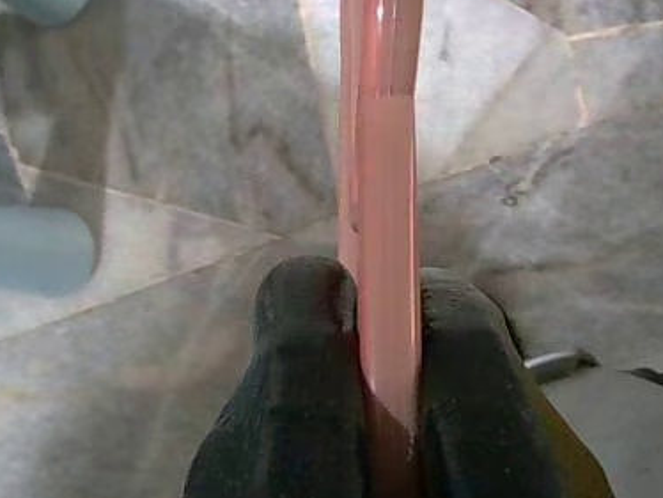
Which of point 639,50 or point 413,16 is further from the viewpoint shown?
point 639,50

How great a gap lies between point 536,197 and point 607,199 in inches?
2.46

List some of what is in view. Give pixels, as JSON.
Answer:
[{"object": "pink hanger", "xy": [385, 43]}]

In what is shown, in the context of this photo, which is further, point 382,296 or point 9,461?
point 9,461

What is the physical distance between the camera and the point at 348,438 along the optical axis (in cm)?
6.1

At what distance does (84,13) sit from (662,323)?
2.080 feet

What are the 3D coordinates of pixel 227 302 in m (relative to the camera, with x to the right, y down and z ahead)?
(-0.102, 0.052, 0.695)

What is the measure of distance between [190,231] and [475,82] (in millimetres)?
308

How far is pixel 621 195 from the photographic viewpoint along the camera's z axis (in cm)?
64.2

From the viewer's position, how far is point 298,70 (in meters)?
0.69

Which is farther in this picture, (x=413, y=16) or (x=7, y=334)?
(x=7, y=334)

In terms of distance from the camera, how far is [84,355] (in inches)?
28.32

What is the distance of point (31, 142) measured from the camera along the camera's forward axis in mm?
729

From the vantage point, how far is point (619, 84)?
2.112 feet

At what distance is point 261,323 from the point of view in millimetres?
80

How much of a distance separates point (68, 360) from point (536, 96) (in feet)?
1.73

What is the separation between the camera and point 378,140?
0.08m

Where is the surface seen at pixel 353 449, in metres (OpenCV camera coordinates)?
(0.002, 0.017, 0.060)
